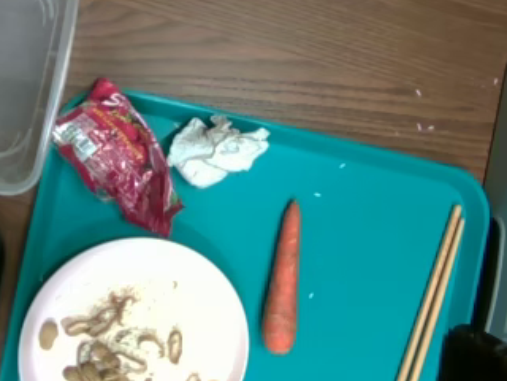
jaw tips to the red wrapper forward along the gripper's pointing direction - 30.1 centimeters
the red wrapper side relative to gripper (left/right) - Left
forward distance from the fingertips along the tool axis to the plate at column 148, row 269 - 27.4 centimeters
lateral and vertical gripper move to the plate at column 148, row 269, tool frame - 4.0 centimeters left, 19.6 centimeters down
